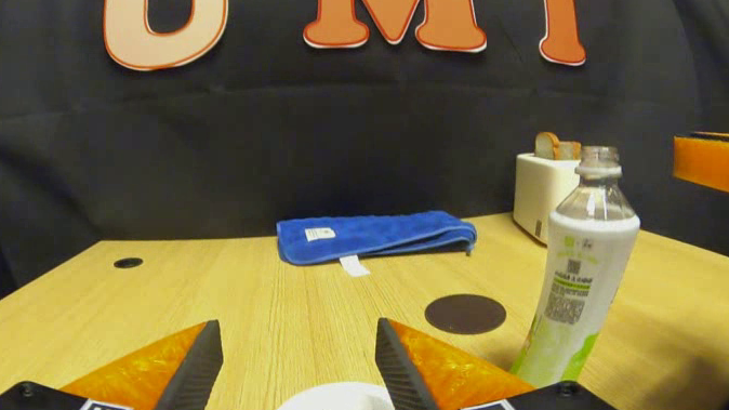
The z-distance from the camera to the spot at 506,227 is 66.7 cm.
Looking through the camera, the spot at 70,397 is about 5.3 cm away.
Between the spot at 236,377 and the spot at 275,276, the nearer to the camera turns out to be the spot at 236,377.
The estimated depth of the spot at 34,326 from the camera is 25.4 cm.
The Euclidean distance from the spot at 236,377 to the spot at 70,397 measures 24.9 cm.
The straight-line distance between the spot at 34,326 and the spot at 496,20 is 95.0 cm.
Measured from the camera, the spot at 70,75 is 44.4 cm away.
